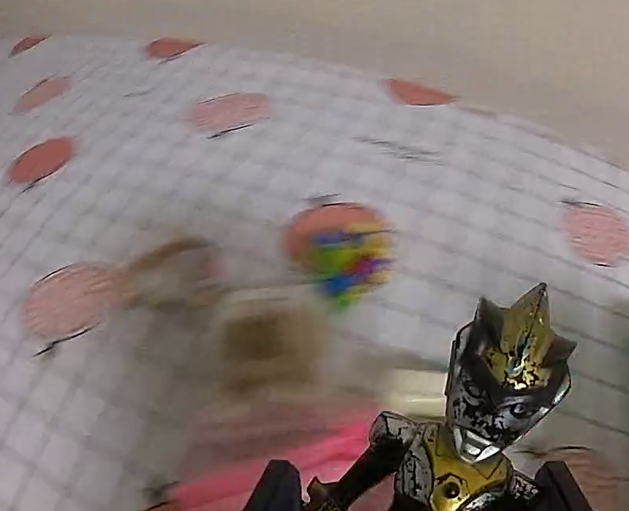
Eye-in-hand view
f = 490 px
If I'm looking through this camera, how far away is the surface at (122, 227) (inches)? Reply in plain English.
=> The depth of the surface at (122, 227) is 13.2 in.
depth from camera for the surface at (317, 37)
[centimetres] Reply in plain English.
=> The surface at (317, 37) lies at roughly 50.9 cm from the camera.
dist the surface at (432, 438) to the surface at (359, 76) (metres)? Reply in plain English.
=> The actual distance between the surface at (432, 438) and the surface at (359, 76) is close to 0.428 m.
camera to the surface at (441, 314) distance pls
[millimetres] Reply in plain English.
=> Looking through the camera, the surface at (441, 314) is about 283 mm away.
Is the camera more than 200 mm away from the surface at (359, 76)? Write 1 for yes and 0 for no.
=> 1
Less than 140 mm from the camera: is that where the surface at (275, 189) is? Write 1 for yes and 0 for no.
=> 0
